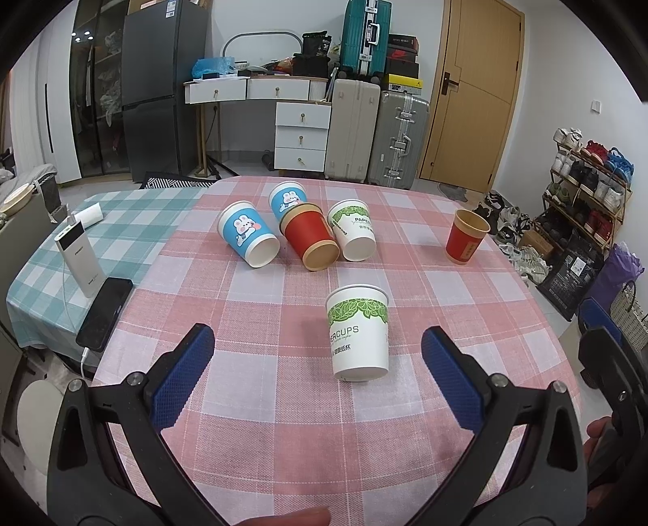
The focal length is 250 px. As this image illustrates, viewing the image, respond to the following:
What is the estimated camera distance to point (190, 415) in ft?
0.615

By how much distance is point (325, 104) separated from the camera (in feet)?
4.691

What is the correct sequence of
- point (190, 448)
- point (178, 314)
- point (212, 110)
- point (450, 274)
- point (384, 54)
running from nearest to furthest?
point (190, 448)
point (178, 314)
point (450, 274)
point (384, 54)
point (212, 110)

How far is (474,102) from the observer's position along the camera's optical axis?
1.747 meters

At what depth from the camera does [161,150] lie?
152.2 cm

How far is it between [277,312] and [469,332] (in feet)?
0.905

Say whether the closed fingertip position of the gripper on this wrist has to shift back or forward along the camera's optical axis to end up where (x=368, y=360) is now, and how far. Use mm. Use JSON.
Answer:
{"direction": "forward", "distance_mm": 79}

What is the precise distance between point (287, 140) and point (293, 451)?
1727 millimetres

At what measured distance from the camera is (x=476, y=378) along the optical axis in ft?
0.210

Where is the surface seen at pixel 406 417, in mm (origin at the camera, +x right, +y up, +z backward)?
(94, -172, -210)

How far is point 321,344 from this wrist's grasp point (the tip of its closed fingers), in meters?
0.164

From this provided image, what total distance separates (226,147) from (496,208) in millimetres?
2623

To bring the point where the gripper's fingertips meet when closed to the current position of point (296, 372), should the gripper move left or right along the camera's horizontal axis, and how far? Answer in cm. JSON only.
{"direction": "left", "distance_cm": 2.2}

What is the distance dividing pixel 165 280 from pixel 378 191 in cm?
55.1

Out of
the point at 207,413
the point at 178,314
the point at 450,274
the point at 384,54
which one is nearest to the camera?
the point at 207,413

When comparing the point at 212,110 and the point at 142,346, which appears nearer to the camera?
the point at 142,346

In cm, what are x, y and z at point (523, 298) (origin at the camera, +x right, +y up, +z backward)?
(41.0, -8.7, -36.4)

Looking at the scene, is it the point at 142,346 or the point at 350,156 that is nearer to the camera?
the point at 142,346

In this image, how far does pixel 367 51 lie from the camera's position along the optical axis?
1210 millimetres

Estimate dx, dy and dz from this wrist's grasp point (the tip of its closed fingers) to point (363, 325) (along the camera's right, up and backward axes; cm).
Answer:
(4.4, -3.3, -9.9)

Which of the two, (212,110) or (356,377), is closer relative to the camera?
(356,377)

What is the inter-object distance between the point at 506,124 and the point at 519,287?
2634 millimetres

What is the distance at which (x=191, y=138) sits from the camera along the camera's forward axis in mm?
1669

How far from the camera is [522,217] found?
5.449 feet

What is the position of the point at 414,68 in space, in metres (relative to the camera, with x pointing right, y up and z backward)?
(0.709, 1.357, -1.339)

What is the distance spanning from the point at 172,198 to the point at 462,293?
32.81 inches

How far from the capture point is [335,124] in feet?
4.949
